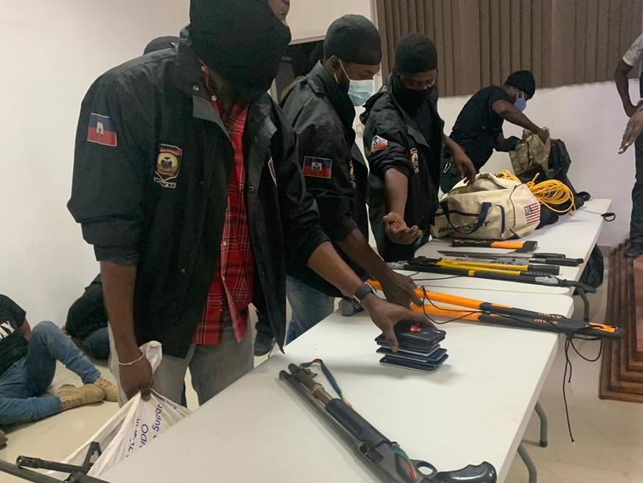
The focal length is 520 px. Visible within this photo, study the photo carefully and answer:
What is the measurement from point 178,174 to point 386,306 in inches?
21.1

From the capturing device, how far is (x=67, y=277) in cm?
369

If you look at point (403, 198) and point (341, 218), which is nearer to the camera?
point (341, 218)

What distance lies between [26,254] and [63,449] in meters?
1.49

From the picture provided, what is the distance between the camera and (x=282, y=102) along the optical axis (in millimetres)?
1771

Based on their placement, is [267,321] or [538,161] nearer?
[267,321]

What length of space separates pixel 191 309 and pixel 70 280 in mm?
2942

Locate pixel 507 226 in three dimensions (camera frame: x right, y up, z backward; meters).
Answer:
(0.78, 0.06, -2.16)

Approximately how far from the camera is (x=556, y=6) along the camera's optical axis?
395 cm

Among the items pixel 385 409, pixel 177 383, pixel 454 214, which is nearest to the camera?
pixel 385 409

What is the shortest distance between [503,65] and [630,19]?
937 millimetres

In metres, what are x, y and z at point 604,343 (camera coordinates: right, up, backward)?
(1.50, -0.54, -2.72)

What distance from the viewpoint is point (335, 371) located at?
1180 millimetres

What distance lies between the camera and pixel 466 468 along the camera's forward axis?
2.62 ft

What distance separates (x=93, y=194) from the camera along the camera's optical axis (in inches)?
38.6

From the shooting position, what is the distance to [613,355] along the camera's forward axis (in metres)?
2.52

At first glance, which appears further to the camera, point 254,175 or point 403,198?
point 403,198

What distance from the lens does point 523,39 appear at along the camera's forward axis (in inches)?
162

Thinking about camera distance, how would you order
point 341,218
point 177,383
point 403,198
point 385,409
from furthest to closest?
point 403,198, point 341,218, point 177,383, point 385,409

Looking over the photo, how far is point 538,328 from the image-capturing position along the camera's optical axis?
1.28 m

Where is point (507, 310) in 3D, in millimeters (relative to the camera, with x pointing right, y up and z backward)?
(486, -180, -1348)

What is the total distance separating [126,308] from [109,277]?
0.24 ft

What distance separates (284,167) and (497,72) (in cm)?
359
